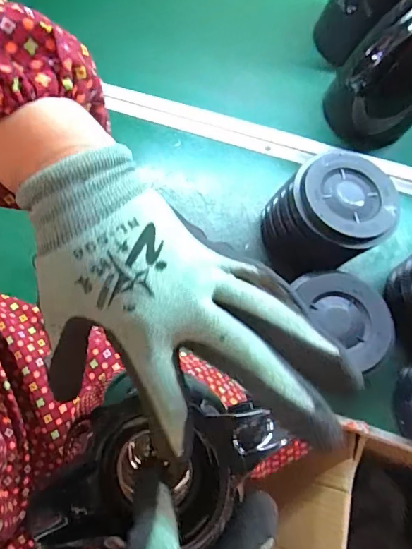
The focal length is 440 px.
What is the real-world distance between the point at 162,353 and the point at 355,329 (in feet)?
1.268

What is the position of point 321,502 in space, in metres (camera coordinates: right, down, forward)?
(0.122, 0.267, 0.589)

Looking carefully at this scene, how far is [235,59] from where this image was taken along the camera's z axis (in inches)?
35.58

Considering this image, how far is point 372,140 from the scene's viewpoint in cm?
71.9

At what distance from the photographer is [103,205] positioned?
0.697ft

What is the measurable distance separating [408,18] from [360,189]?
194 mm

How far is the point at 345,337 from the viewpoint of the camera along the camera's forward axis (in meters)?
0.543

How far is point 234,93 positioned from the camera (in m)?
0.859

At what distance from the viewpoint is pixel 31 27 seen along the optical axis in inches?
8.33

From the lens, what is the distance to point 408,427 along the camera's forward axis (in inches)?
22.74

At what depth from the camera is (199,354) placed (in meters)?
0.213

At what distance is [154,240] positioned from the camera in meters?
0.216

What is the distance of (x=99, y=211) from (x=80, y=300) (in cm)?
4.5

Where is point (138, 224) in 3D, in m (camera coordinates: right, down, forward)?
(-0.037, -0.026, 0.216)

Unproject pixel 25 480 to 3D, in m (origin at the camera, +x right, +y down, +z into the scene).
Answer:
(-0.174, 0.192, 0.400)

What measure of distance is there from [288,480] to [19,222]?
0.492 m
